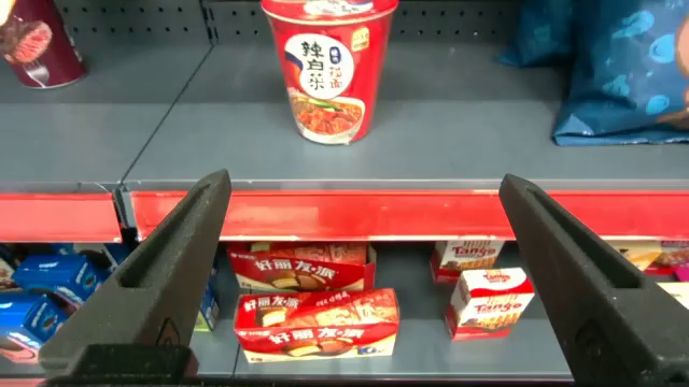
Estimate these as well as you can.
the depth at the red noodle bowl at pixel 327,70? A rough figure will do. 259 millimeters
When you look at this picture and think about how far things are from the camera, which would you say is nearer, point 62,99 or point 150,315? point 150,315
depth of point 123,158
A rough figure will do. 299 millimeters
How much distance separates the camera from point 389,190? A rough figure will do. 273 millimeters
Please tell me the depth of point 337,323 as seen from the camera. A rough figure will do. 515 millimeters
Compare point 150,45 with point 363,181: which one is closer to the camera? point 363,181
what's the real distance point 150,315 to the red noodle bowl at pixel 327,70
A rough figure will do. 223 millimeters
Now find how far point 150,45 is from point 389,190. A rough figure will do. 413 millimeters
